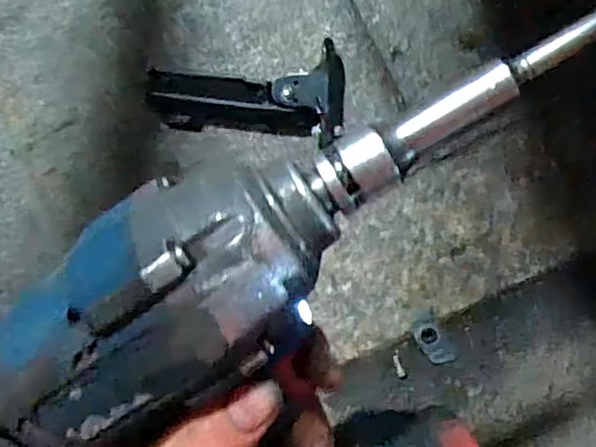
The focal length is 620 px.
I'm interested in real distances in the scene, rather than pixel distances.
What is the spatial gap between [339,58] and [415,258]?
16.8cm

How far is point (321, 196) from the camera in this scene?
0.20 metres

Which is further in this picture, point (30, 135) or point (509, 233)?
point (30, 135)

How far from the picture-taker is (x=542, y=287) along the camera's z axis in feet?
1.53

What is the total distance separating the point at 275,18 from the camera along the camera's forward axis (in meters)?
0.49

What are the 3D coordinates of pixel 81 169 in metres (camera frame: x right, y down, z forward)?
(-0.179, -0.045, 0.512)

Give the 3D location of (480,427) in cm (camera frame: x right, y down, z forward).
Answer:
(14.0, 15.6, 46.7)

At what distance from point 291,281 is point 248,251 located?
18 millimetres

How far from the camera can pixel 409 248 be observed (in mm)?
480

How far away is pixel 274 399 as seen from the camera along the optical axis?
0.22m

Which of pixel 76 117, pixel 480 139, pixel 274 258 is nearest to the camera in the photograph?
pixel 274 258

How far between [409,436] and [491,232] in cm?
21.1

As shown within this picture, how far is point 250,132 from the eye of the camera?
495 mm

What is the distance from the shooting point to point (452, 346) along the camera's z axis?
47.7 cm

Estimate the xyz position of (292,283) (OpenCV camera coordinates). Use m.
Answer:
(-0.002, 0.019, 0.194)

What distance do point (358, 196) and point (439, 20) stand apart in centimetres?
32.0

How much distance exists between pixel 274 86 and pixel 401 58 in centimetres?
10.2

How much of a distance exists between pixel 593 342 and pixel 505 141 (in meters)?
0.16

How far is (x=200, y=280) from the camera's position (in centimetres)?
18.4

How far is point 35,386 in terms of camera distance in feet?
0.62

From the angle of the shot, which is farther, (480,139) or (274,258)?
(480,139)

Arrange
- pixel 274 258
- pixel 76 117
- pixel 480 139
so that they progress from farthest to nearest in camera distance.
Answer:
1. pixel 76 117
2. pixel 480 139
3. pixel 274 258
